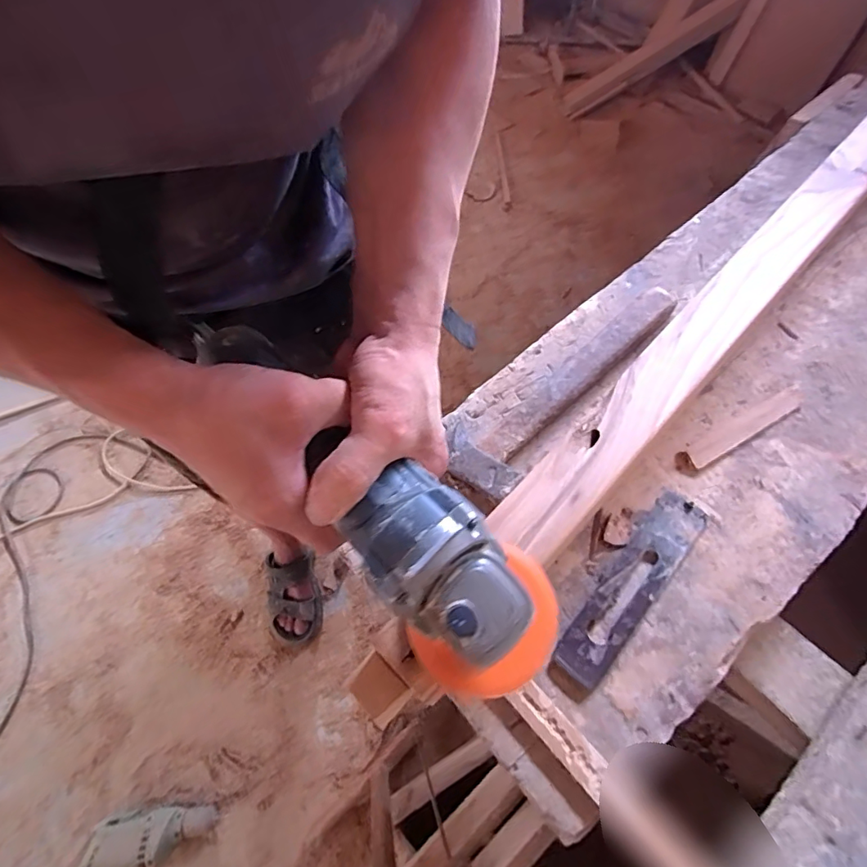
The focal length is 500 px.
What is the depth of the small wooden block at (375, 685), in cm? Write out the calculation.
Edge pixels: (356, 669), (399, 712)
Actual size ~ 4.0 cm
Apparent size = sqrt((399 - 356)**2 + (712 - 669)**2) = 61 px
Depth = focal length * actual size / apparent size = 500 * 4.0 / 61 = 32.8 cm
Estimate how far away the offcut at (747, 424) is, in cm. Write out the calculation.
Edge pixels: (687, 462), (800, 392)
Actual size ~ 12.0 cm
Apparent size = sqrt((800 - 687)**2 + (462 - 392)**2) = 133 px
Depth = focal length * actual size / apparent size = 500 * 12.0 / 133 = 45.1 cm
